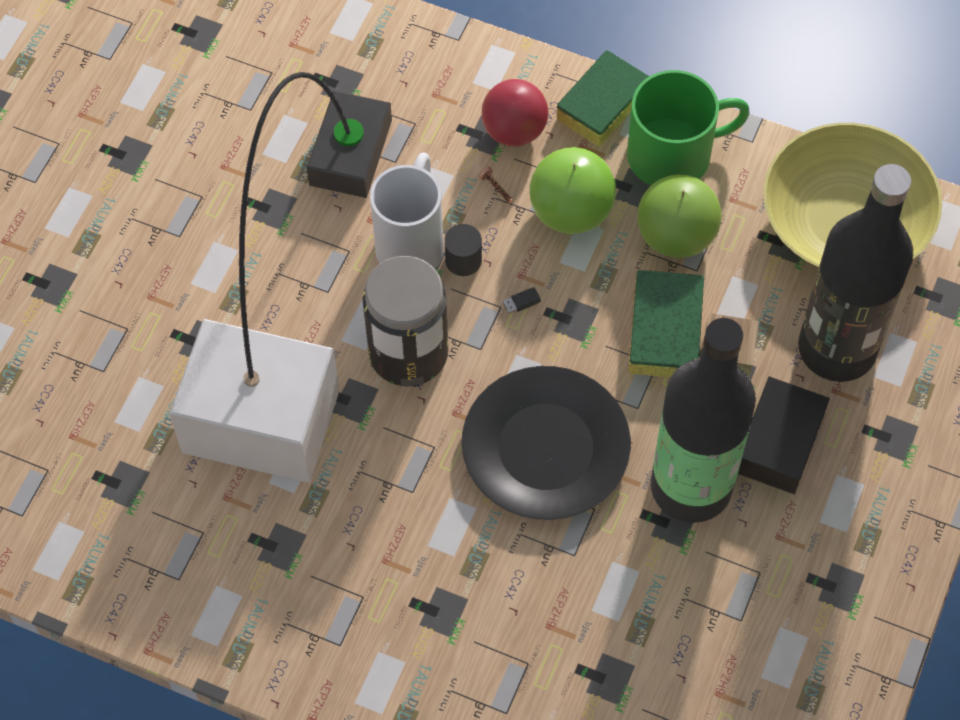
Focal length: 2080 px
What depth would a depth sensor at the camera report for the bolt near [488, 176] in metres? 2.05 m.
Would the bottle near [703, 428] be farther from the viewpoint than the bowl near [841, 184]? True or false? False.
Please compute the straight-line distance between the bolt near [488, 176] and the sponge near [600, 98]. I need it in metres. 0.14 m.
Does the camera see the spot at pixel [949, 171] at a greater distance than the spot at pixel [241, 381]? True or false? True.
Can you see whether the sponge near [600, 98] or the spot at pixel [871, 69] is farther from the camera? The spot at pixel [871, 69].
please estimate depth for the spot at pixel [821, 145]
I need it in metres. 2.05 m.
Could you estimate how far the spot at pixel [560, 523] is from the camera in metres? 1.90 m.
